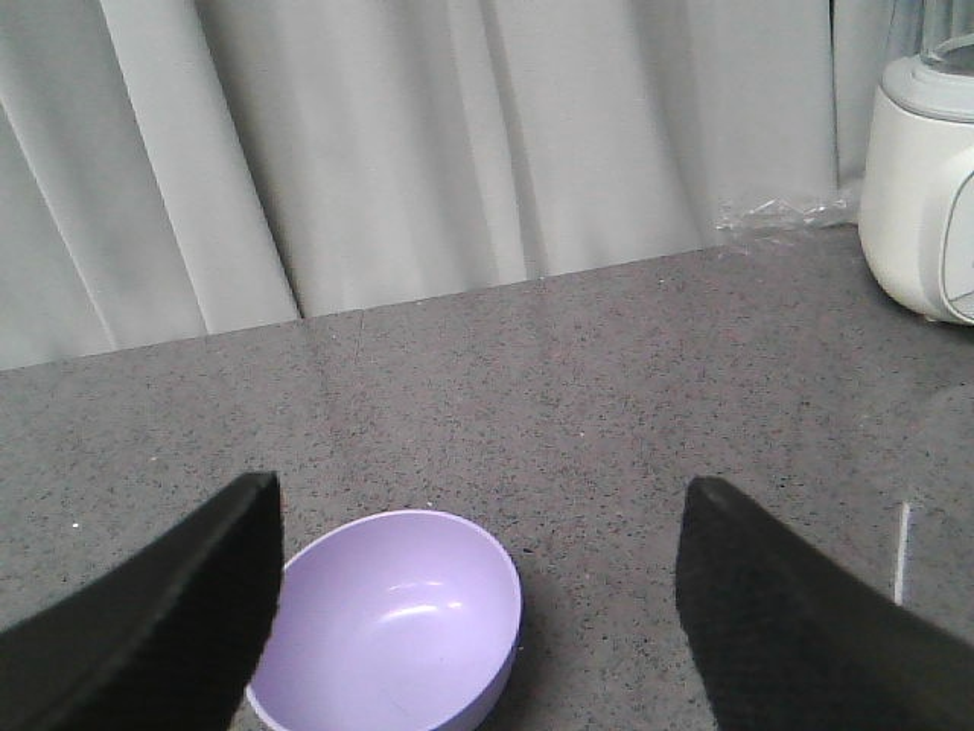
How far is the small bowl in front of your fingers, counting only the direction they point? 216 millimeters
Is it an upward or downward move in the gripper's image to point at the small bowl? down
For alignment with the small bowl, what lateral step should the arm take? left 45 millimeters
